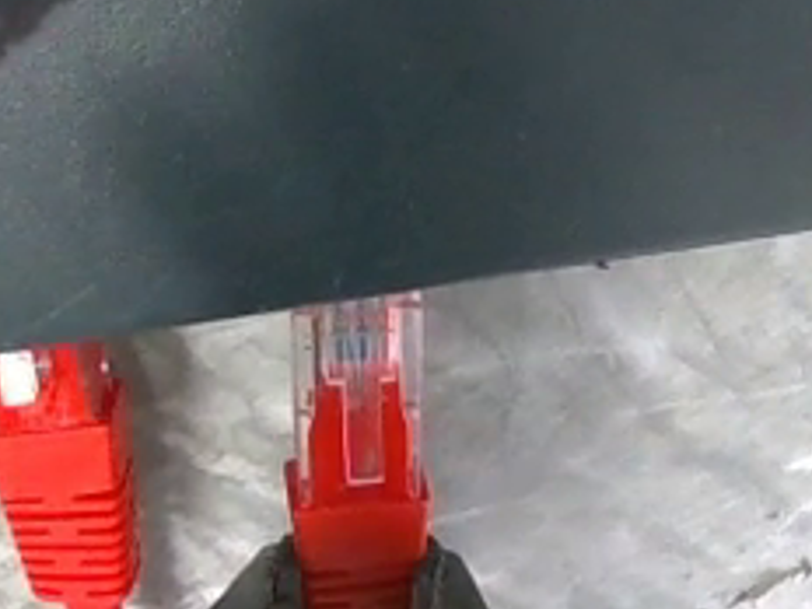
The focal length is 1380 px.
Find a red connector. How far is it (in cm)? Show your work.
Location: (54, 418)
Edge pixels: (10, 530), (136, 517)
Size in the image = sqrt((136 - 10)**2 + (530 - 517)**2) = 127 px
Real size ~ 1.2 cm
Distance = focal length * real size / size in the image = 1380 * 1.2 / 127 = 13.0 cm
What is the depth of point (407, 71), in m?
0.106
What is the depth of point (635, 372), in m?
0.149
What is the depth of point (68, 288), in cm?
11.4
